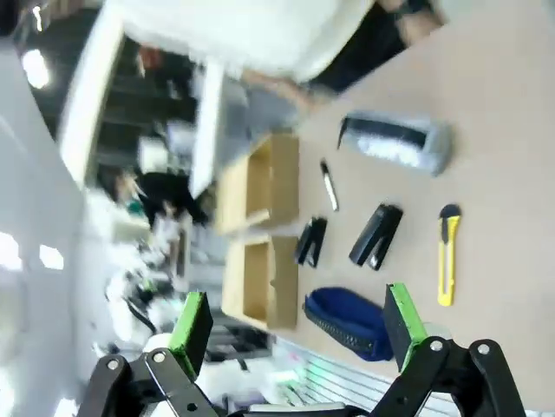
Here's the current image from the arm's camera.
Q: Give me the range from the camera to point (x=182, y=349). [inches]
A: 4.0
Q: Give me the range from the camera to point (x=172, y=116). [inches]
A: 218.1
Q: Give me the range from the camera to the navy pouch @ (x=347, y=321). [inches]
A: 20.5
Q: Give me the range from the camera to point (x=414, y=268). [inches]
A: 18.8
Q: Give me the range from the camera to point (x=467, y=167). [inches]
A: 15.9
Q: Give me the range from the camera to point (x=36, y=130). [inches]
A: 107.1
